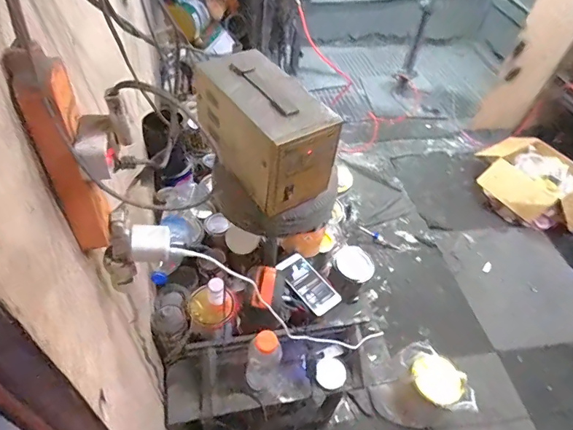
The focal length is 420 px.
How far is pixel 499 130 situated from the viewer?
2.156 metres

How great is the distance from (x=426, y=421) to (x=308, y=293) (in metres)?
0.706

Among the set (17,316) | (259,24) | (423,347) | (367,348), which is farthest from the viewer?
(259,24)

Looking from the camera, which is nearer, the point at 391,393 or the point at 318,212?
the point at 318,212

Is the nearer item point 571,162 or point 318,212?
point 318,212

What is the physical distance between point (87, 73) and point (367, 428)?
122.7 cm

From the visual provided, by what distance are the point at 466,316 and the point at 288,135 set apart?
128.4 centimetres

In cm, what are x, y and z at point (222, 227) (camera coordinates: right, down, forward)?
(-15.1, 2.8, 98.3)

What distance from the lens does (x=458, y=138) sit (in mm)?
2184

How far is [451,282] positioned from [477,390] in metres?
0.449

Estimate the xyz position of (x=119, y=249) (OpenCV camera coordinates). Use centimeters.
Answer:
(-18.5, 3.8, 45.9)

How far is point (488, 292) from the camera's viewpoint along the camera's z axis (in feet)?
5.292

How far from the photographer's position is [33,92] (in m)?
0.310

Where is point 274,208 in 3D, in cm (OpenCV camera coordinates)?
(-1.9, -1.0, 67.0)

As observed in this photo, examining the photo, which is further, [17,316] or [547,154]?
[547,154]

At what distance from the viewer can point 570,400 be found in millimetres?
1345

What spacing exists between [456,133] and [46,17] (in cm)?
213.7

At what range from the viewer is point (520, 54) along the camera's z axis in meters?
1.910

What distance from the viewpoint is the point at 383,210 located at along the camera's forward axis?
6.117 feet

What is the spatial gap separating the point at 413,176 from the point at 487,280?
2.010 feet

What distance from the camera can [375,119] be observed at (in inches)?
87.73

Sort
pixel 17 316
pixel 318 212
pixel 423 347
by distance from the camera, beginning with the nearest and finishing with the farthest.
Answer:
pixel 17 316 < pixel 318 212 < pixel 423 347

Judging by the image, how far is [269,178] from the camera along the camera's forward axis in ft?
2.039
